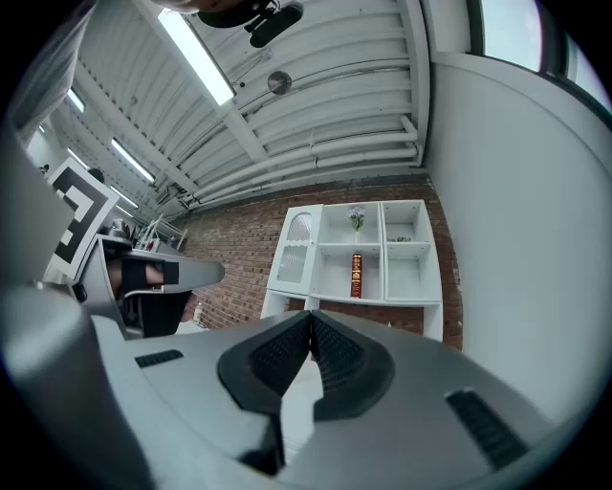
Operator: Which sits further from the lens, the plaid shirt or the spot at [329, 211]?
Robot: not in view
